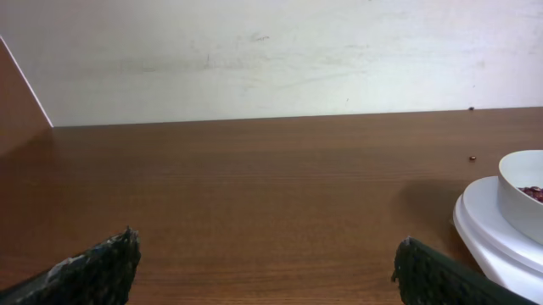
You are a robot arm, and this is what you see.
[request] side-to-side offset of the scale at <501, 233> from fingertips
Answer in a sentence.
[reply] The side offset from the fingertips to the scale at <501, 233> works out to 0.217 m to the right.
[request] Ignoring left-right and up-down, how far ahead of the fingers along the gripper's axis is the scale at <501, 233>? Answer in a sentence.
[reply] Counting only the direction the gripper points, the scale at <501, 233> is ahead of the jaw tips by 0.127 m.
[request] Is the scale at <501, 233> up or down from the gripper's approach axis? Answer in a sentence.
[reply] For pointing at the scale at <501, 233>, the required vertical shift in the gripper's frame is down.
